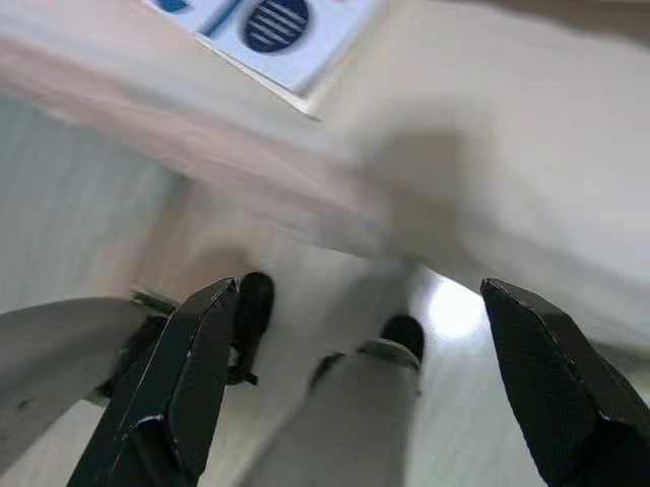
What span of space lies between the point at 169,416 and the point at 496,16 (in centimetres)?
21.3

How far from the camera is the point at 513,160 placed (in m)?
0.190

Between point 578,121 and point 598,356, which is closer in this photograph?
point 598,356

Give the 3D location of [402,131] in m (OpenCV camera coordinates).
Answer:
(0.038, -0.053, 0.201)

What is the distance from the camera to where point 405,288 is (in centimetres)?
60.9

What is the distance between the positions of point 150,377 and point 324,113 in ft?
0.530

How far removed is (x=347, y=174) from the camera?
0.700ft

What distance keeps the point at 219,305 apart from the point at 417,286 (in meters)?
0.538

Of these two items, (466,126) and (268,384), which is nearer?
(466,126)

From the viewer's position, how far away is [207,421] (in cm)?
8.2

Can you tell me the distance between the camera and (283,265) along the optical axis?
2.154 ft

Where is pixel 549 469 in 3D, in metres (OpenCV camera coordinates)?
(0.043, 0.044, 0.078)

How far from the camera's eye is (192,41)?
0.239 metres

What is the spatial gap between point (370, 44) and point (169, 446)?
188 millimetres

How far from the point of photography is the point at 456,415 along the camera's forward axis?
584mm

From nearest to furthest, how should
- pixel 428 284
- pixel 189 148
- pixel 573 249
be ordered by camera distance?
pixel 573 249
pixel 189 148
pixel 428 284

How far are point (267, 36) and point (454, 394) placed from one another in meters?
0.542

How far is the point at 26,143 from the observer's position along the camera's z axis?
2.845 ft

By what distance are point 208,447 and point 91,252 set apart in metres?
0.814

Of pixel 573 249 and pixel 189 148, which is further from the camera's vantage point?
pixel 189 148

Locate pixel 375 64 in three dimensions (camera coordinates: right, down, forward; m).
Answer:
(0.024, -0.084, 0.199)

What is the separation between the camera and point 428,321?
0.599 metres

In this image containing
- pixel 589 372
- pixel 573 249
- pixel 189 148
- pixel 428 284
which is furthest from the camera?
pixel 428 284
